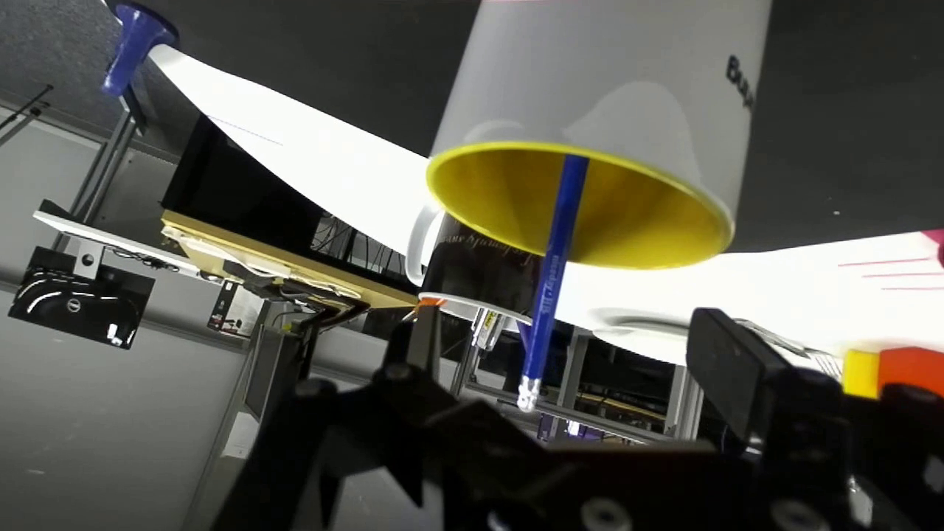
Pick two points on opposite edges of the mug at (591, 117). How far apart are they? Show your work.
Physical size ≈ 7.1 cm
Edge pixels: (450, 95), (747, 143)
Size in pixels = √((747 − 450)² + (143 − 95)²) = 301 px
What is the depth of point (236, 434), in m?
3.629
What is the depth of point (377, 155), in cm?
39.0
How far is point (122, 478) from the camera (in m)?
3.369
